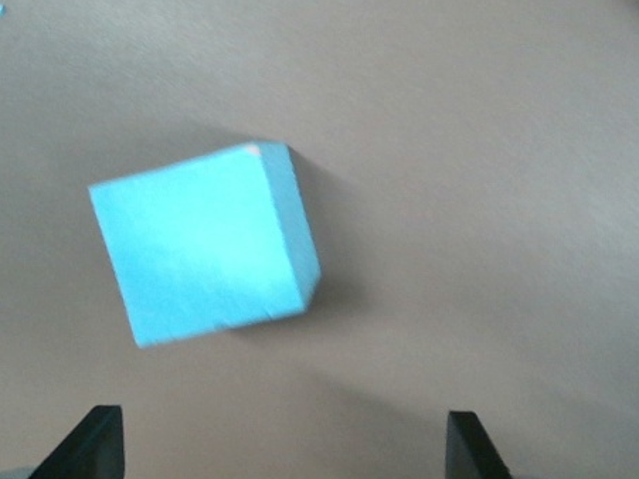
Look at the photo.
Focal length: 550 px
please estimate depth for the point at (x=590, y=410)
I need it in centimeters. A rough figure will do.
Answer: 24 cm
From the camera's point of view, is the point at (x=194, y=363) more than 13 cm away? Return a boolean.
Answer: true
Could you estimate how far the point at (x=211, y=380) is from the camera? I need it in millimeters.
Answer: 256 mm
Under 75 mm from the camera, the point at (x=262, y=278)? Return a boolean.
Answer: false
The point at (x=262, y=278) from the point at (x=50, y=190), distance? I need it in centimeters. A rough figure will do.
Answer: 13 cm
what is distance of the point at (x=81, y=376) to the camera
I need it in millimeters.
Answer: 262 mm
